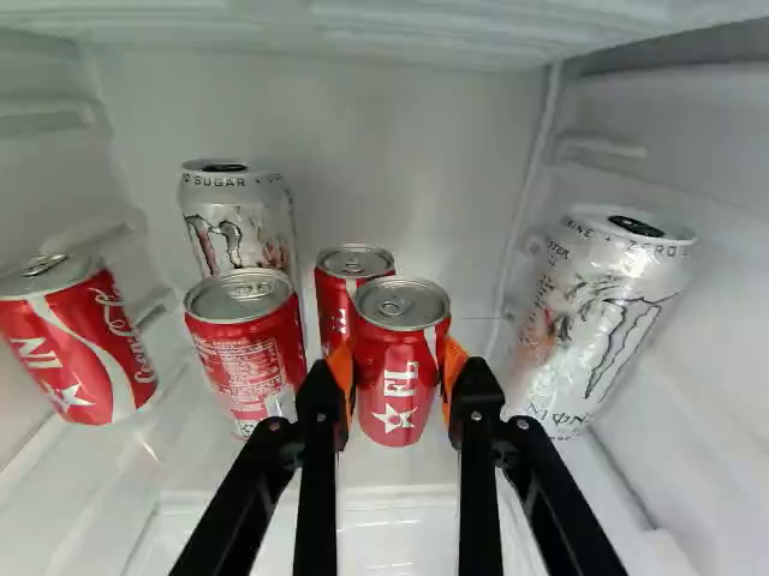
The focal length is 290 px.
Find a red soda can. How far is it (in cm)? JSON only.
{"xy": [404, 317], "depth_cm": 13.4}
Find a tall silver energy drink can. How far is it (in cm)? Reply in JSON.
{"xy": [613, 261], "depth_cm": 12.4}
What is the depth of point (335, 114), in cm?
23.6
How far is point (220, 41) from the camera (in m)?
0.179
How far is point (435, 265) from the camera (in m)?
0.312
